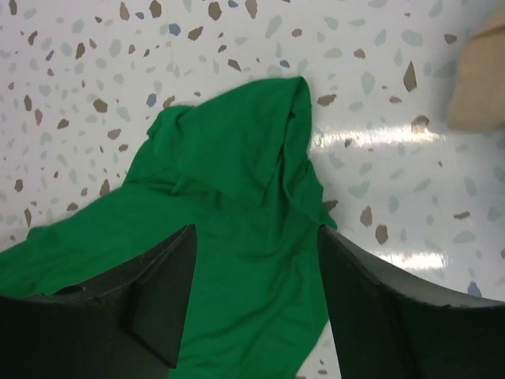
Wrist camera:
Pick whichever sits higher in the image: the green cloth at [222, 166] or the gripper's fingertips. the green cloth at [222, 166]
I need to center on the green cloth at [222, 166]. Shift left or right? left
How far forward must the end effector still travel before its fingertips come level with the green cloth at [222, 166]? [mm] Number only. 145
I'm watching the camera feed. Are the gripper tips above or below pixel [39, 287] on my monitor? above
